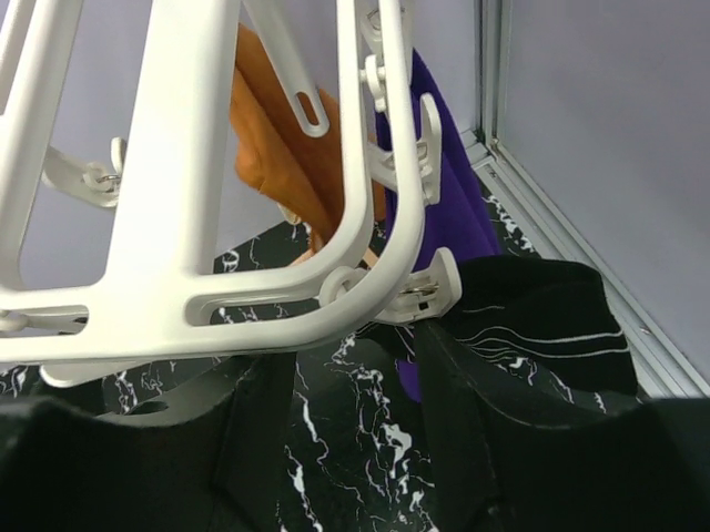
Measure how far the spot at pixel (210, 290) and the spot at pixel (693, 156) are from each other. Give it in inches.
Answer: About 15.5 inches
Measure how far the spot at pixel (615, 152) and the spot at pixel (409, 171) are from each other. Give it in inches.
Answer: About 16.1 inches
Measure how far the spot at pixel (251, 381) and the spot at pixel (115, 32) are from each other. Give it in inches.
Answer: About 16.0 inches
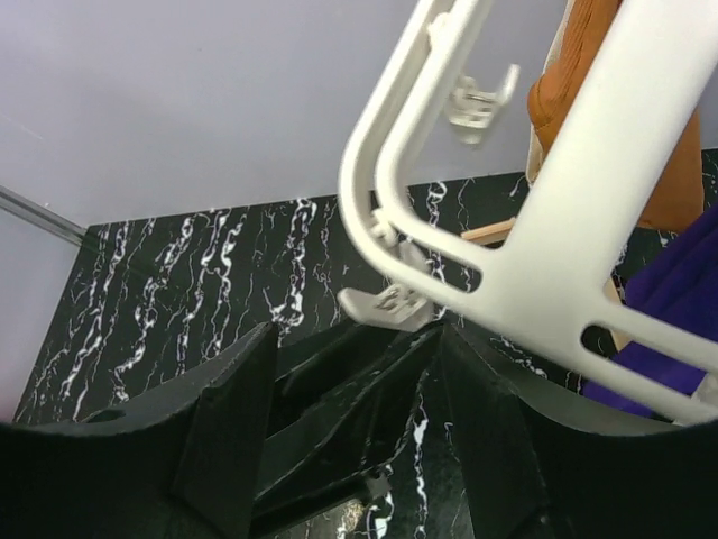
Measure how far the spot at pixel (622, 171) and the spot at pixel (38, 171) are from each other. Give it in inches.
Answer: About 33.8 inches
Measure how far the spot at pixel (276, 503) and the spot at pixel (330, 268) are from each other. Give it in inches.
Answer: About 18.9 inches
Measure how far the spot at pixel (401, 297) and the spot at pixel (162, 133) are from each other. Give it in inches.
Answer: About 21.2 inches
